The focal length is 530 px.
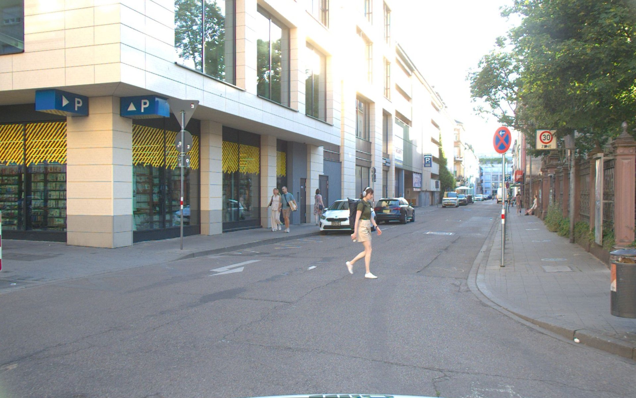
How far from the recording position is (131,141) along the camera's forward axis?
14.5 m

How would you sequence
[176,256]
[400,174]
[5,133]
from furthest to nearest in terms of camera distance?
[400,174] > [5,133] > [176,256]

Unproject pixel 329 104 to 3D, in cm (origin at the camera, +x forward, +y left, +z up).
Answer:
(2727, -30, 444)

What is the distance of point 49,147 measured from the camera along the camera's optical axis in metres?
15.0

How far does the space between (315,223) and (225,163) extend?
9107 mm

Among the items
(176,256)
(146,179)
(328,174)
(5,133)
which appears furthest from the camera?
(146,179)

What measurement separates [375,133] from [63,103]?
30.1 meters

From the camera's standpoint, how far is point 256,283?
10.1 m

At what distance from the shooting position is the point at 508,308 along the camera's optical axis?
26.9ft

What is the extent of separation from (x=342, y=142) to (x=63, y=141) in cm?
1601

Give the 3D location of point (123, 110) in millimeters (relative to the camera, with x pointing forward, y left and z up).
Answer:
(14118, 5277, 2141)

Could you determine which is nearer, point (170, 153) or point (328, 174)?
point (170, 153)

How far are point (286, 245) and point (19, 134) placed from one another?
869 centimetres

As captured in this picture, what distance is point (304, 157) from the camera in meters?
27.1

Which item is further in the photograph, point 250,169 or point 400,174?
point 400,174

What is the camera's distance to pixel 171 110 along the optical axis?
14285mm

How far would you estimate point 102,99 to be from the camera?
13775mm

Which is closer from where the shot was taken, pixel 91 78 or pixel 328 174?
pixel 91 78

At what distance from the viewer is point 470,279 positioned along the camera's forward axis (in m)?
10.9

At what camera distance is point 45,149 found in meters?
15.1

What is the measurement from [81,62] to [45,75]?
3.61 feet

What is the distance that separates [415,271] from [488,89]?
30756 mm

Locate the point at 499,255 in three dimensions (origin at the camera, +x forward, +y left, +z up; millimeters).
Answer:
(14378, -4726, -1522)
